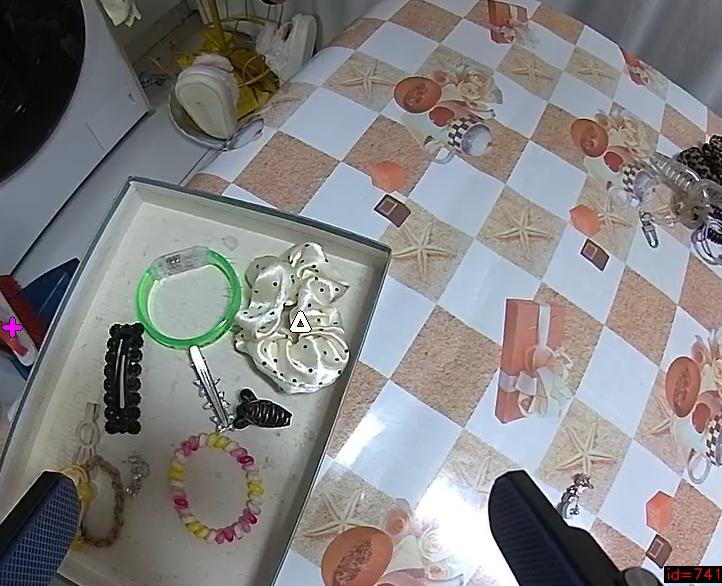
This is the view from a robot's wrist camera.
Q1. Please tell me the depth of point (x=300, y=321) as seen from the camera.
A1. 31.8 centimeters

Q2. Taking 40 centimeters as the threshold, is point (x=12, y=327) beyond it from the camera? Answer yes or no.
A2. yes

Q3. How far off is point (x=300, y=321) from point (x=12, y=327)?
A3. 70.0 centimeters

